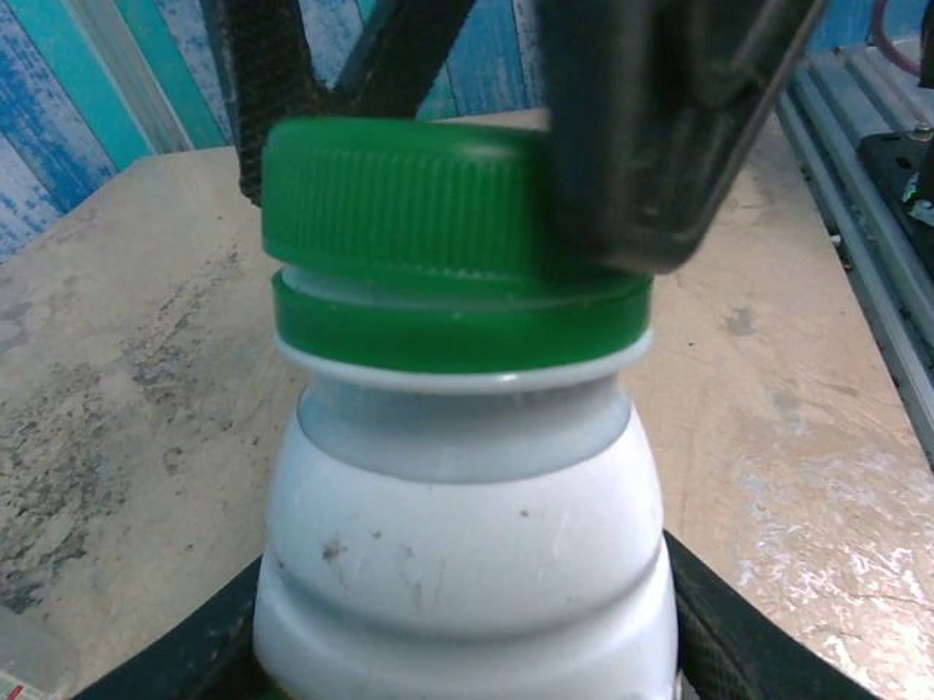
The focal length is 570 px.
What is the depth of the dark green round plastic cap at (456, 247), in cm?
4.4
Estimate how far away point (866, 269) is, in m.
0.329
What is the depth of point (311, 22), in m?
0.614
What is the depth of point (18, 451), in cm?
33.7
